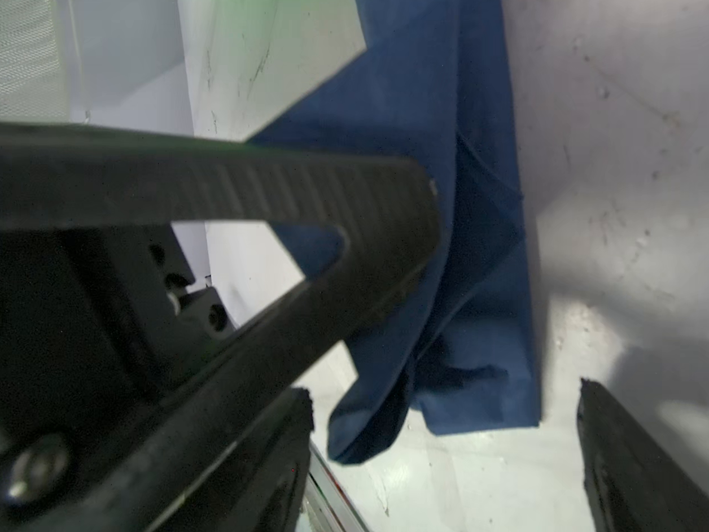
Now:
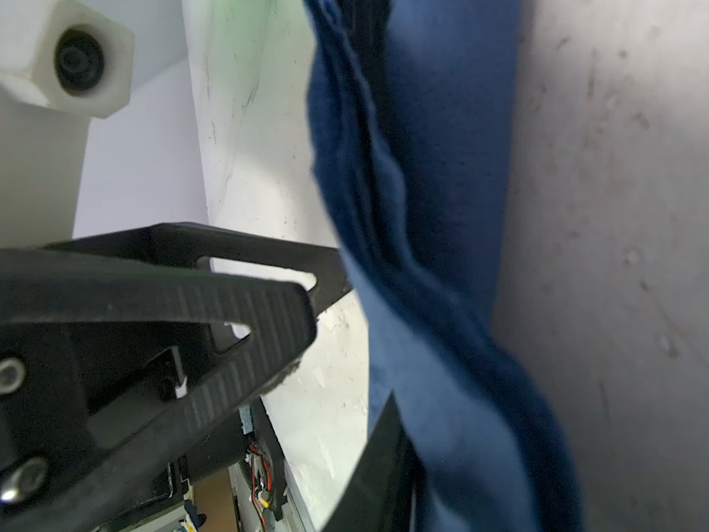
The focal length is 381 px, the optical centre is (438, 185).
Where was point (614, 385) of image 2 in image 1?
[574, 142]
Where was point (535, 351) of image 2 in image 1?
[521, 151]
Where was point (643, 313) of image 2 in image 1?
[588, 78]
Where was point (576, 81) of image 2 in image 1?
out of view
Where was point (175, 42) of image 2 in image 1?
[169, 46]
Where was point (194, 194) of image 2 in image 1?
hidden
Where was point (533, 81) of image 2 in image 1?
out of view
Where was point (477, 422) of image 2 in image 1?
moved
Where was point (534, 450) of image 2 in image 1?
moved
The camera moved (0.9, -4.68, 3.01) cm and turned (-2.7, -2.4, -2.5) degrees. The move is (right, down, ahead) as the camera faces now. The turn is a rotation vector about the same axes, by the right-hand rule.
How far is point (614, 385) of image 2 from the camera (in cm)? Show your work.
In image 1: (574, 142)
Lens distortion: small, but non-square pixels can throw off triangulation
Estimated depth ≈ 6.8 cm
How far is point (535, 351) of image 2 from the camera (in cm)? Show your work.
In image 1: (521, 151)
Lens distortion: small, but non-square pixels can throw off triangulation
Estimated depth ≈ 8.1 cm
